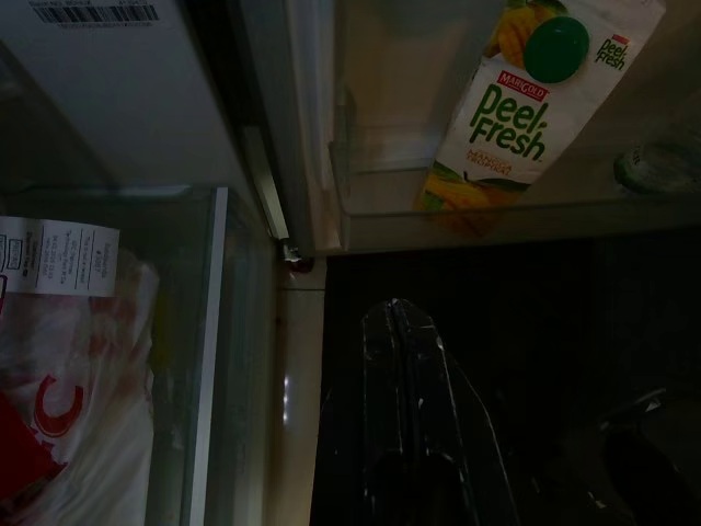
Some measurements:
[request] How far are the juice carton near (515, 104) and the surface at (282, 73) from each other, in millimeters?
[reply] I'd say 140 mm.
[request] Report the depth value at the juice carton near (515, 104). Answer in millimeters.
[reply] Somewhere near 249 mm.
[request] Could you work out the distance between the surface at (134, 63) and the surface at (328, 31), in millimeters?
[reply] Best guess: 127 mm.
[request] Compared with the surface at (313, 183), is the surface at (328, 31) closer to the camera?
[reply] Yes.
[request] Quick one: depth of the surface at (429, 376), in millimeters?
[reply] Somewhere near 74 mm.
